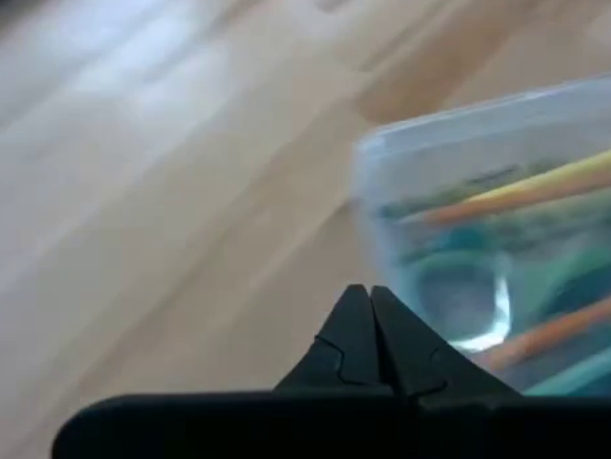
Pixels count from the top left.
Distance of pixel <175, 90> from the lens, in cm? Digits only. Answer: 26.1
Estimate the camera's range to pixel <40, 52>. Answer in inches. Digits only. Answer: 11.4
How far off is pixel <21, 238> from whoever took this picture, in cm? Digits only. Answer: 23.3
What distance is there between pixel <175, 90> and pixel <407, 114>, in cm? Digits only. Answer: 13.7
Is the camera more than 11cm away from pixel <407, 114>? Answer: Yes.
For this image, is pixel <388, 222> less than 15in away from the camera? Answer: Yes.
